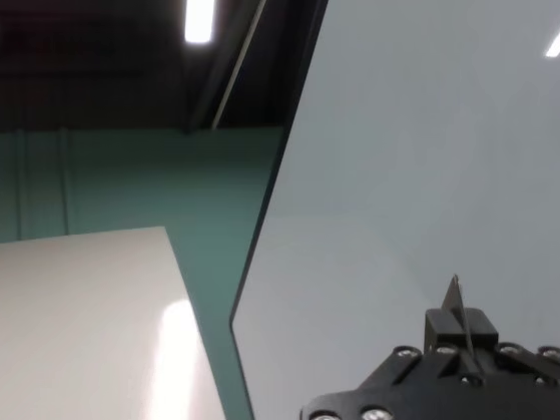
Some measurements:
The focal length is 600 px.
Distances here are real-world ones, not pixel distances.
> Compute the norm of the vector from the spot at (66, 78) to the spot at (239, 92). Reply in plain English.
The spot at (239, 92) lies at a distance from the spot at (66, 78) of about 0.62 meters.
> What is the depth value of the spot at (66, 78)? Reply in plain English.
The spot at (66, 78) has a depth from the camera of 2.24 meters.
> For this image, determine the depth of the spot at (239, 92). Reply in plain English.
The z-distance from the camera to the spot at (239, 92) is 2.34 meters.
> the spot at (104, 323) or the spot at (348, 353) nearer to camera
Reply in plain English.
Between the spot at (104, 323) and the spot at (348, 353), the one that comes first in depth is the spot at (348, 353).
